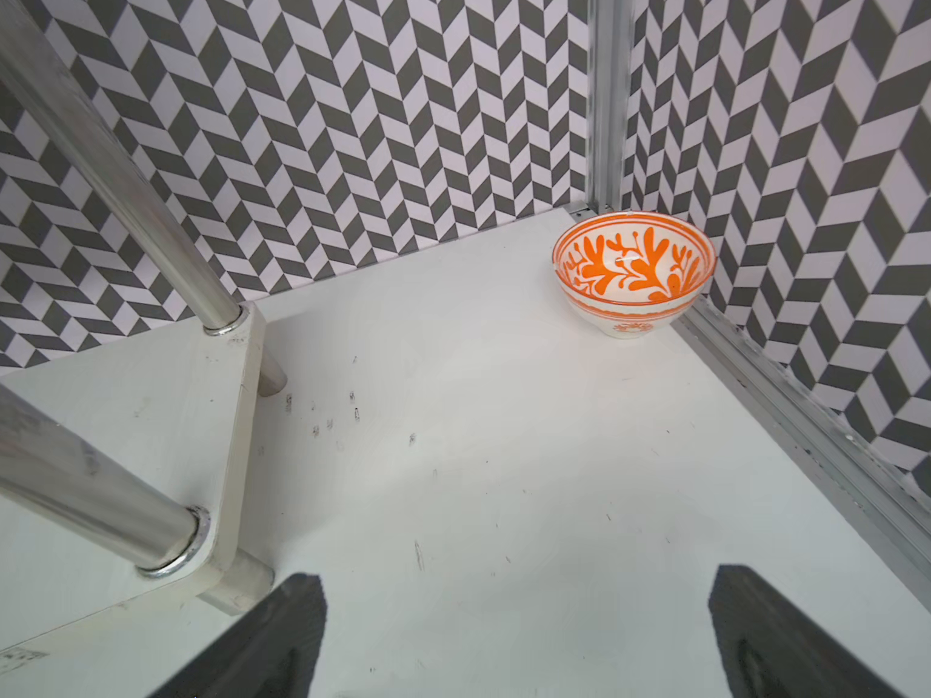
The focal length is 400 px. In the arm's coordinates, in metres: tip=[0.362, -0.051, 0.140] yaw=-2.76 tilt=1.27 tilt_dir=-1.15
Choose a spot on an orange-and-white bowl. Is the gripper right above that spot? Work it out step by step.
Orange-and-white bowl: at (632, 272)
Spot straight below the gripper: (534, 693)
Error right in the image ≈ 0.104 m
Error up in the image ≈ 0.267 m
Image right, in the arm's axes = (cos(yaw), sin(yaw)) = (cos(-2.76), sin(-2.76)) = (-0.928, -0.372)
Image up, in the arm's axes = (-sin(yaw), cos(yaw)) = (0.372, -0.928)
Move = error right × image right + error up × image up = 0.104 × (-0.928, -0.372) + 0.267 × (0.372, -0.928) = (0.003, -0.286) m
Target = tip + move = (0.362, -0.051) + (0.003, -0.286) = (0.365, -0.337) m
Length of the move = √(0.003² + (-0.286)²) = 0.286 m
Lined up (within 0.02 m)? 0.286 ≥ 0.02, so no
